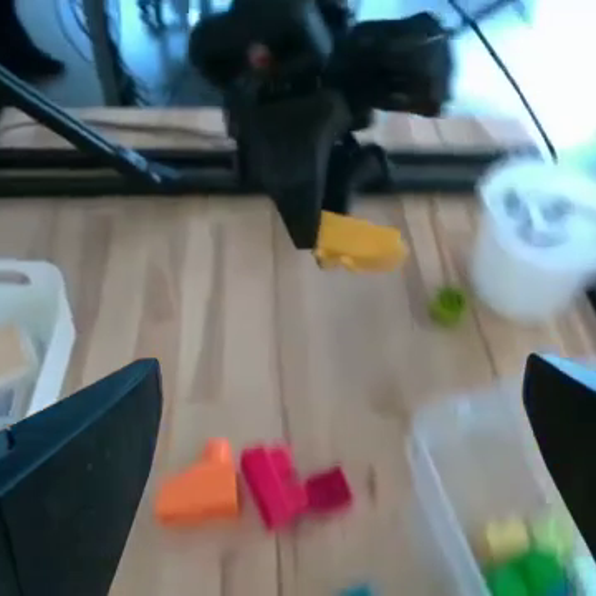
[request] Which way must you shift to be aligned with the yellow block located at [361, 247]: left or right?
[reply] Right, judging by the image.
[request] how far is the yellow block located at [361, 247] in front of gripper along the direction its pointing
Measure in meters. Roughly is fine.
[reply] About 0.21 meters along the axis.
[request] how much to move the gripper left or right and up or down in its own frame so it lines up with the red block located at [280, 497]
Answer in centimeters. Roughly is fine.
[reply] It's 3 centimeters left and 24 centimeters down.
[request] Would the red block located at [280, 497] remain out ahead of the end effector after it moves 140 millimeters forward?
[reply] Yes.
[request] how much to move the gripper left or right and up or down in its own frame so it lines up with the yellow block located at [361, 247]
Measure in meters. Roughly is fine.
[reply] Move 0.02 meters right and 0.03 meters down.
